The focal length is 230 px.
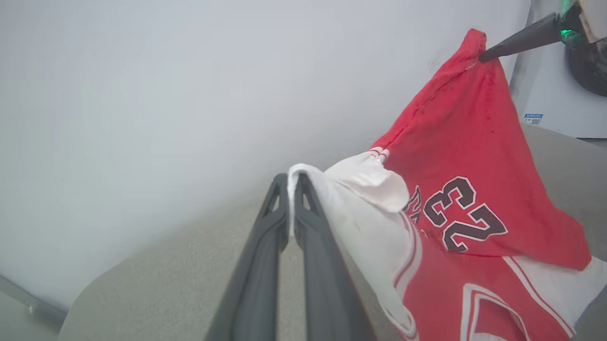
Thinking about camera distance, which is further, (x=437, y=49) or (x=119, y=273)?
(x=437, y=49)

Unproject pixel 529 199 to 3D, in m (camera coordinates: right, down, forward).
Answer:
(0.297, 0.050, 0.295)

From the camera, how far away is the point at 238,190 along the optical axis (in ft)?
2.250

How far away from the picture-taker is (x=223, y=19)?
19.06 inches

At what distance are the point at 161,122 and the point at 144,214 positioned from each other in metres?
0.265

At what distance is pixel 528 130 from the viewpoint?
1.763 feet

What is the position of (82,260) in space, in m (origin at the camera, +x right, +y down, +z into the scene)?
(-0.606, 0.271, 0.603)

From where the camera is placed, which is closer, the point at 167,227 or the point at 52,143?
the point at 52,143

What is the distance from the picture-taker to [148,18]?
43.6 centimetres

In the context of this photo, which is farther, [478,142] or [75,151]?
[75,151]

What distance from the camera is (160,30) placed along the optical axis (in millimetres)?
451

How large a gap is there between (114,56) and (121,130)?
154 millimetres

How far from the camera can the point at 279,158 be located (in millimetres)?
691

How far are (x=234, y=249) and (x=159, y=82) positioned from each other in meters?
0.385

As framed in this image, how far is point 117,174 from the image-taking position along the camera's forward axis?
54.1 cm

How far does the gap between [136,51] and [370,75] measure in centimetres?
57.8

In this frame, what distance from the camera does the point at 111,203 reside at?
0.566m

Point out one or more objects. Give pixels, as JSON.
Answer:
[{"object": "small label", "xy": [533, 119]}, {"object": "white sleeve", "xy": [365, 209]}]
